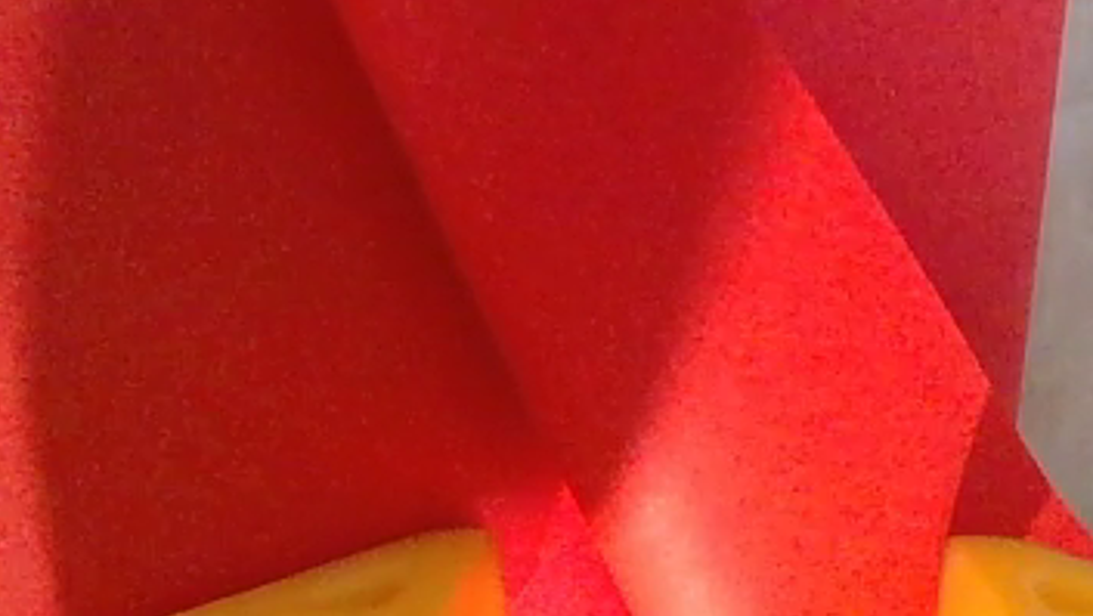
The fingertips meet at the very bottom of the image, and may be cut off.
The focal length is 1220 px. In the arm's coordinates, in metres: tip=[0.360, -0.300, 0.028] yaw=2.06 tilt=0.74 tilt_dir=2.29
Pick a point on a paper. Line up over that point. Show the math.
Paper: pixel (109, 202)
Where the gripper would land: (717, 594)
Offset right in the image ≈ -0.036 m
Offset up in the image ≈ 0.037 m
Image right, in the arm's axes = (cos(yaw), sin(yaw)) = (cos(2.06), sin(2.06)) = (-0.470, 0.883)
Image up, in the arm's axes = (-sin(yaw), cos(yaw)) = (-0.883, -0.470)
Move = offset right * image right + offset up * image up = -0.036 * (-0.470, 0.883) + 0.037 * (-0.883, -0.470) = (-0.016, -0.049) m
New position = tip + move = (0.360, -0.300) + (-0.016, -0.049) = (0.344, -0.349) m
Distance to move = sqrt((-0.016)^2 + (-0.049)^2) = 0.052 m
Lined up to begin with (within 0.02 m)? 0.052 >= 0.02, so no
